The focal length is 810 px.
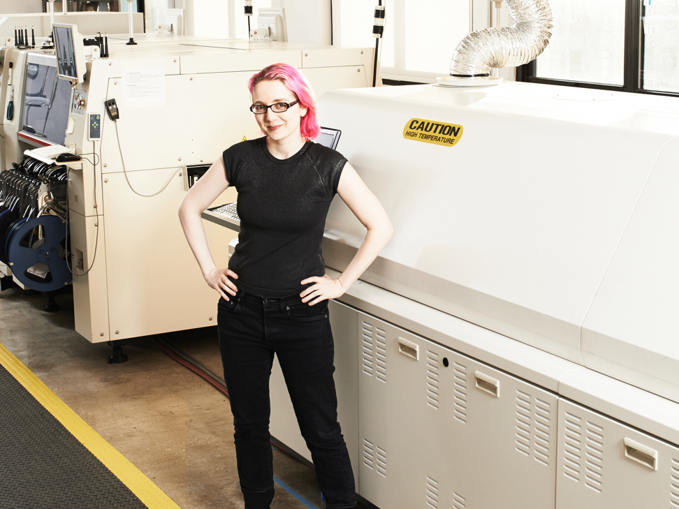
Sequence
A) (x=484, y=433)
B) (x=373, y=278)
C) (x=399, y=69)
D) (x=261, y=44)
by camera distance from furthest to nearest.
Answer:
1. (x=399, y=69)
2. (x=261, y=44)
3. (x=373, y=278)
4. (x=484, y=433)

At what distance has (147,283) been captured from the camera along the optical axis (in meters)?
3.83

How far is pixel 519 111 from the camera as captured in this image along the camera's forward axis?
2038 mm

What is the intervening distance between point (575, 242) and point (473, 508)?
2.34 feet

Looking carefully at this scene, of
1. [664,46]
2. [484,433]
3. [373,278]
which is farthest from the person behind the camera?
[664,46]

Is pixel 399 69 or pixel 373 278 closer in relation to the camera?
pixel 373 278

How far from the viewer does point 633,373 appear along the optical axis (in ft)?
5.23

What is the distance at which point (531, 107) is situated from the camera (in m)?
2.09

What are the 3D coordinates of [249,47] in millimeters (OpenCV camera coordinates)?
(-459, -1050, 4096)

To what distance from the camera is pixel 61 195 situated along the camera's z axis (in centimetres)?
385

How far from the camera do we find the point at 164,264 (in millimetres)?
3859

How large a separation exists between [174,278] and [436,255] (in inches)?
84.4

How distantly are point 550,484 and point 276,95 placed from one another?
113 centimetres

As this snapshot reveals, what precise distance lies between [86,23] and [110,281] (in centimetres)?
313

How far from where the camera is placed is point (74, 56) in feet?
11.4

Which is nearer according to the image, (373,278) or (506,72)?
(373,278)

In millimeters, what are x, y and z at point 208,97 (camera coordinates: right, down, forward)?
(-606, -728, 3730)

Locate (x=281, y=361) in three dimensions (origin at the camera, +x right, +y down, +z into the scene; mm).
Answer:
(-163, 298, 2256)

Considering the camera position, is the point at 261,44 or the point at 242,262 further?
the point at 261,44

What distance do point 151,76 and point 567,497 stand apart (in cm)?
261

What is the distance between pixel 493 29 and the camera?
268cm

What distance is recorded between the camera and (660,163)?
164 cm

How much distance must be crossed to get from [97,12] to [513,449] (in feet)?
17.5
